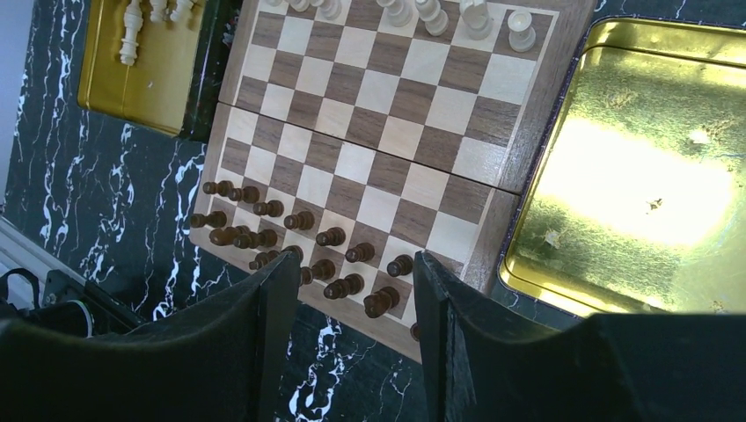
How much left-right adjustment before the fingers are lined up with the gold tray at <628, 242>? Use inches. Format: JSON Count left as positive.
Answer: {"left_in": -7.0}
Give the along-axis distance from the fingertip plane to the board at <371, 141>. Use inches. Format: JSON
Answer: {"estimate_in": 6.1}
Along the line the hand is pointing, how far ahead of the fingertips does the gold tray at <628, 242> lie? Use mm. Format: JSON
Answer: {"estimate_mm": 62}
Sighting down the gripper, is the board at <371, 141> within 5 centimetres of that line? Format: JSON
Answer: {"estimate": false}
